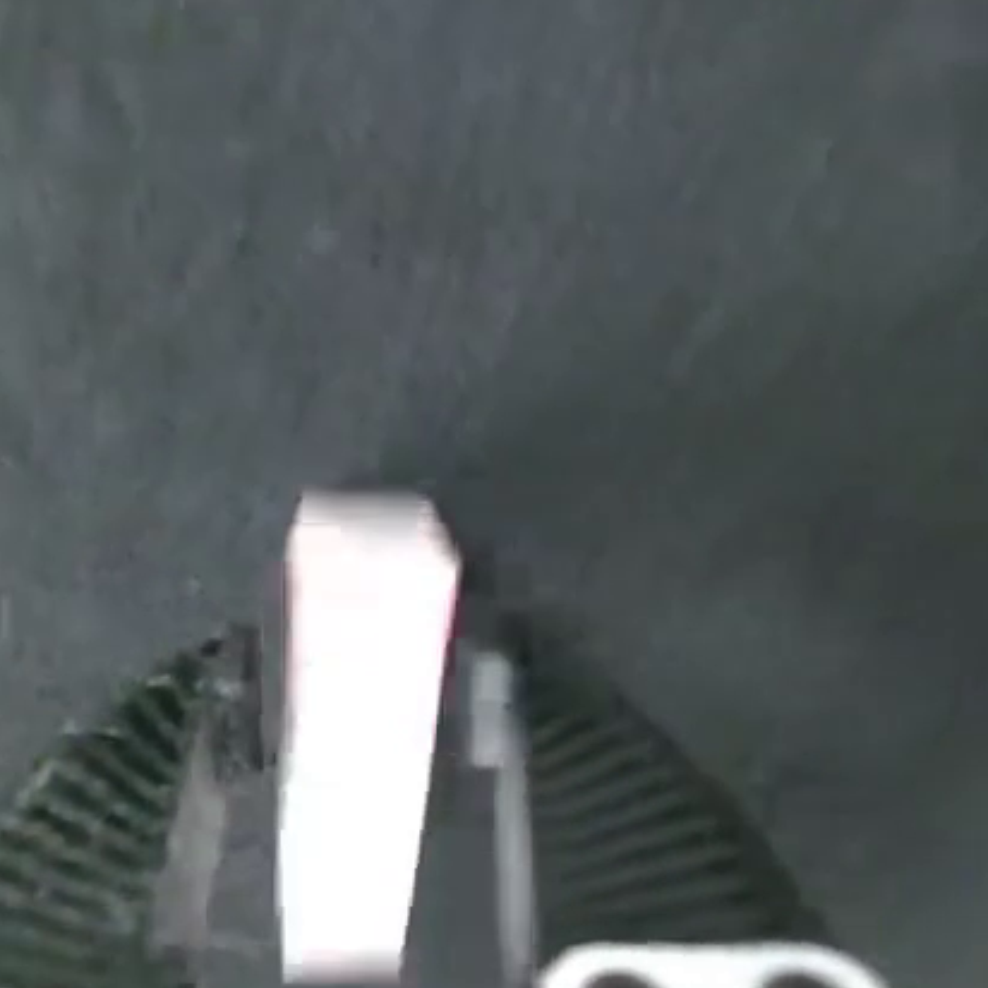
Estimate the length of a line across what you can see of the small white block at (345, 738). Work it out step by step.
Physical size ≈ 1.8 cm
Endpoints: (282, 736), (436, 741)
Size in the image = √((436 - 282)² + (741 - 736)²) = 154 px
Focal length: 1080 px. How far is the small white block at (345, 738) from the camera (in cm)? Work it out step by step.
Distance from the camera = focal length · physical size / size in the image = 1080 · 1.8 / 154 = 12.6 cm
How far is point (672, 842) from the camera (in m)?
0.094
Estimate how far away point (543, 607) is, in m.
0.137
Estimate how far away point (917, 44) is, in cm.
10.7
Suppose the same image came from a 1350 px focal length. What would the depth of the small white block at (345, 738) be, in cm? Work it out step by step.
Distance from the camera = focal length · physical size / size in the image = 1350 · 1.8 / 154 = 15.8 cm
